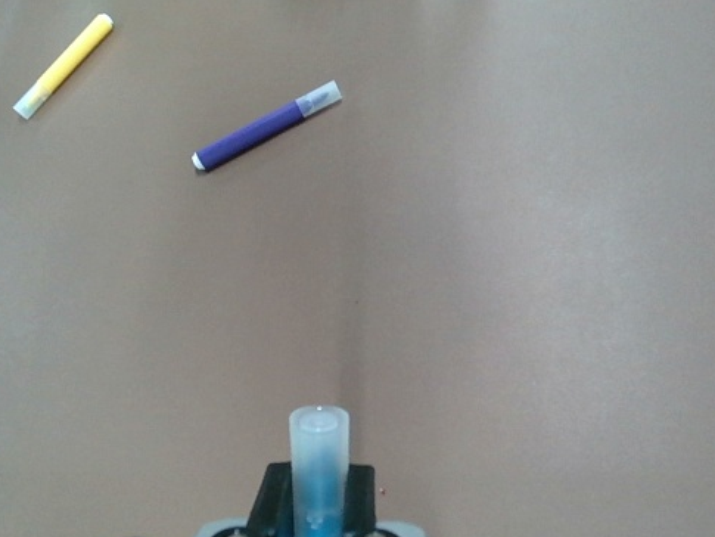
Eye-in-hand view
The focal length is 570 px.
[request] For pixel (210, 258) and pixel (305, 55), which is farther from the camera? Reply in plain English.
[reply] Of the two, pixel (210, 258) and pixel (305, 55), the farther is pixel (305, 55).
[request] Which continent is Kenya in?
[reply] Kenya is in Africa.
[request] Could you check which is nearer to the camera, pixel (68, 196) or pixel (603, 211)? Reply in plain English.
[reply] Of pixel (603, 211) and pixel (68, 196), the one nearer the lens is pixel (603, 211).
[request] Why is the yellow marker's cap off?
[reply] The yellow marker's cap is actually on.
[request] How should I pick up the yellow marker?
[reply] Grip it gently across the middle of its barrel so it doesn't roll away.
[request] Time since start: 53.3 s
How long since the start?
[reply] It has been 53.3 s since the start.
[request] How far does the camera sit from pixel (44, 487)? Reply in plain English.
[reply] The scene depth at pixel (44, 487) is 38.7 centimetres.
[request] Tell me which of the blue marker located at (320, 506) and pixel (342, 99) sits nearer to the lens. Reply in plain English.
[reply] Between the blue marker located at (320, 506) and pixel (342, 99), the one closer to the camera is the blue marker located at (320, 506).
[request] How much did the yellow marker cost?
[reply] I can't tell its price from the photo.
